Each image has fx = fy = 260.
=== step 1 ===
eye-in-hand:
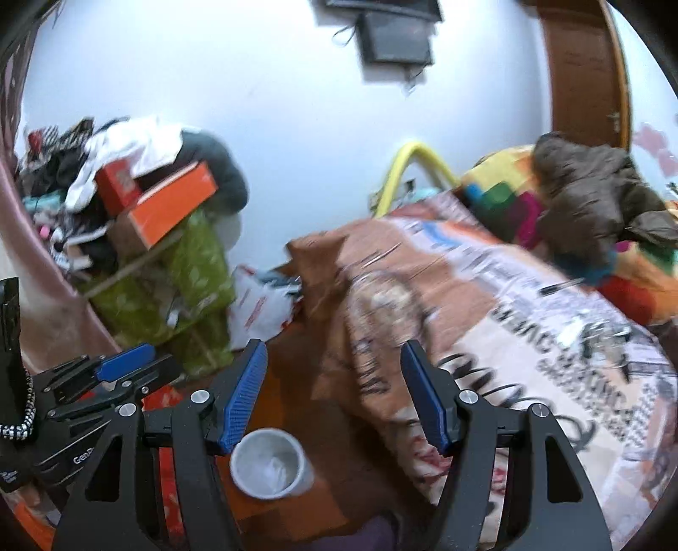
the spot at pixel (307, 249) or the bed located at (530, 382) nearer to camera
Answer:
The bed located at (530, 382)
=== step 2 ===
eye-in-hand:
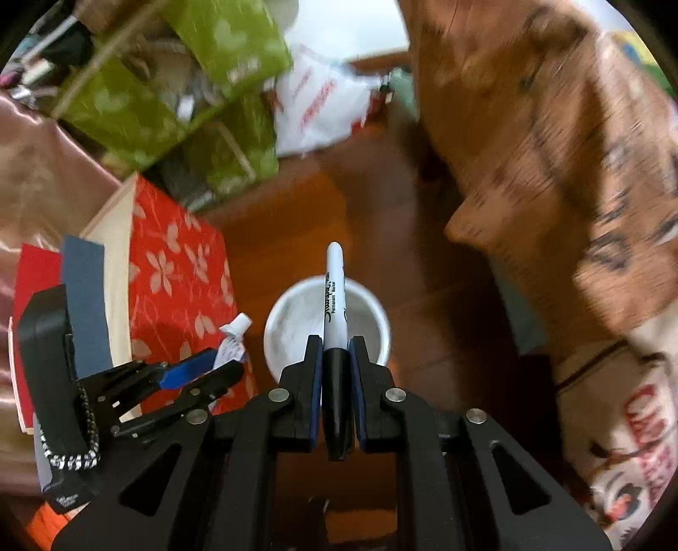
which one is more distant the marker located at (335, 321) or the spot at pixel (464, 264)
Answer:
The spot at pixel (464, 264)
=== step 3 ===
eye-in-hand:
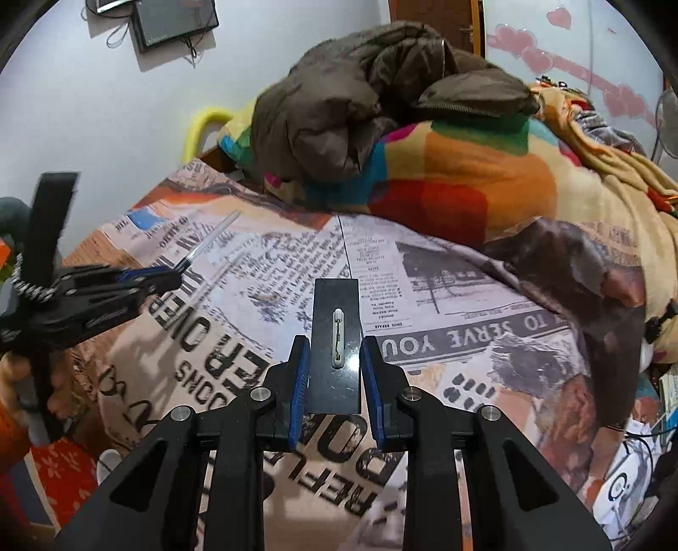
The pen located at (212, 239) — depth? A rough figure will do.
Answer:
Approx. 34 cm
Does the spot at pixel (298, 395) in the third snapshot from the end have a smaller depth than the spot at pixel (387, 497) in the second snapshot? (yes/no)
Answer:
No
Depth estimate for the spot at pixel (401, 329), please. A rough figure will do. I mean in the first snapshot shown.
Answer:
Approx. 38 cm
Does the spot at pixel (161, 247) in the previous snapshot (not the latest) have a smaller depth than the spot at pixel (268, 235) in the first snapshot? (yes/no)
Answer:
Yes
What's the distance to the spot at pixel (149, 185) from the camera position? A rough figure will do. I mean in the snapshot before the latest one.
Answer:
Approx. 41 cm
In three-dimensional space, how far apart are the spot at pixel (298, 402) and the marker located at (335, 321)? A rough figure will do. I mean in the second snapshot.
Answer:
Approx. 5 cm
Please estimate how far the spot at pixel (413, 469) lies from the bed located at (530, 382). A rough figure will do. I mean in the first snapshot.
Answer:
Approx. 21 cm
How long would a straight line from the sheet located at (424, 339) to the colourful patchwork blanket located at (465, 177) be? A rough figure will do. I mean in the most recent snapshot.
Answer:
Approx. 22 cm
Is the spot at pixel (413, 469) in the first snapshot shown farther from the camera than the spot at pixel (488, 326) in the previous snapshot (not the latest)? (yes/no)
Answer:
No
